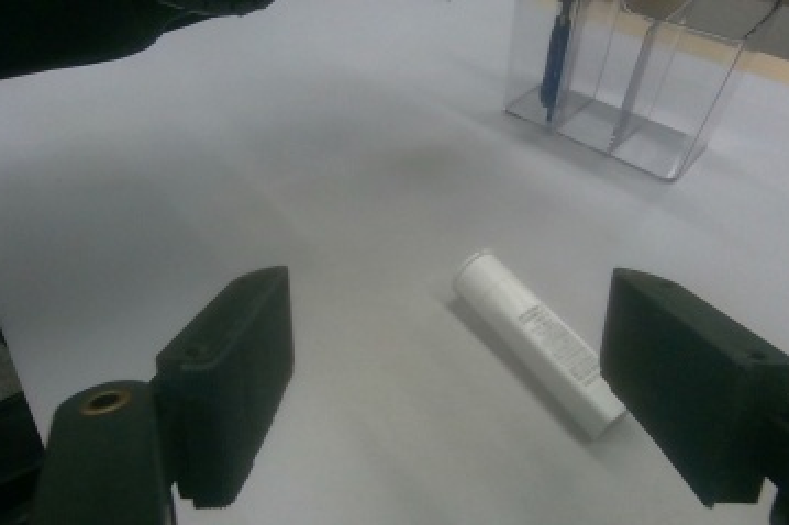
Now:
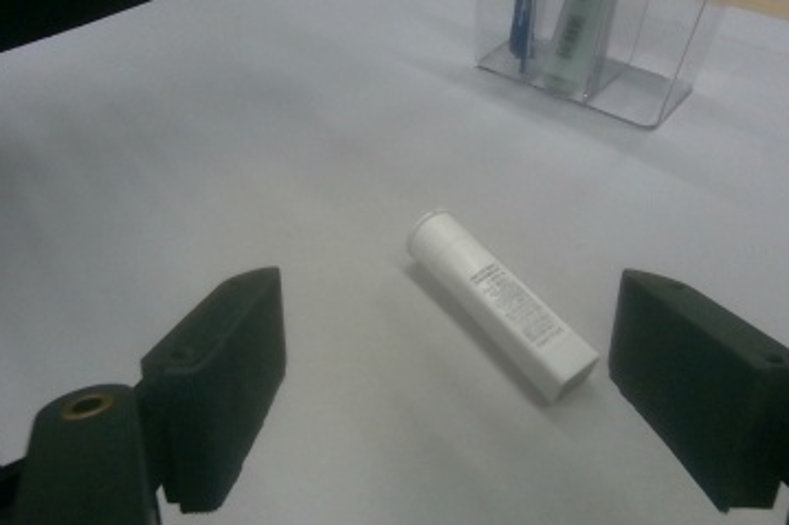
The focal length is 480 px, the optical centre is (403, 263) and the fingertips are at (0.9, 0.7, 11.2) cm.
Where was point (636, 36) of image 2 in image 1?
[656, 93]
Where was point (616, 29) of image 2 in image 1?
[642, 87]
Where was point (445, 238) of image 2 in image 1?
[491, 278]
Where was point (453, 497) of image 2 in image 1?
out of view
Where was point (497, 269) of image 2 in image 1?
[542, 310]
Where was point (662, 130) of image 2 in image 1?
[681, 183]
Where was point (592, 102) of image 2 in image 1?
[615, 152]
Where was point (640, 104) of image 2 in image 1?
[661, 157]
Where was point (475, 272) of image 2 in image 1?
[522, 312]
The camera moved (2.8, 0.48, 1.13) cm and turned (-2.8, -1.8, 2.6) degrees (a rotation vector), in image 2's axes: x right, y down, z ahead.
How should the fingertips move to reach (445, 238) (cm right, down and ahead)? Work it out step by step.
In image 1: (491, 278)
Lens distortion: small
Corrected for the turn = (491, 278) rotated by (2.8, 1.8, -2.6) degrees = (507, 250)
Disparity in x = 507 − 445 = 62 px
Pixels from centre = 507 − 403 = 104 px
Depth = (focal length × move right − pixels from centre × move ahead) ÷ disparity = (480 × 2.8 − 104 × 1.13) ÷ 62 = (1344 − 117.52) ÷ 62 = 1226.48 ÷ 62 = 19.8 cm
Right of the camera = (x − centre x) × depth ÷ focal length = (445 − 403) × 19.8 ÷ 480 = 1.7 cm
Down from the camera = (y − centre y) × depth ÷ focal length = (238 − 263) × 19.8 ÷ 480 = -1.0 cm
From the fingertips = (right, down, depth) − fingertips = (1.7, -1.0, 19.8) − (0.9, 0.7, 11.2) = (0.8, -1.7, 8.6) cm
Between the fingers? no
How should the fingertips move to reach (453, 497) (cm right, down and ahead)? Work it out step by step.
In image 1: out of view, so can't triangulate
Estimated depth ≈ 15.7 cm
Right of the camera = (x − centre x) × depth ÷ focal length = (453 − 403) × 15.7 ÷ 480 = 1.6 cm
Down from the camera = (y − centre y) × depth ÷ focal length = (497 − 263) × 15.7 ÷ 480 = 7.7 cm
From the fingertips = (right, down, depth) − fingertips = (1.6, 7.7, 15.7) − (0.9, 0.7, 11.2) = (0.7, 7.0, 4.5) cm
Between the fingers? no
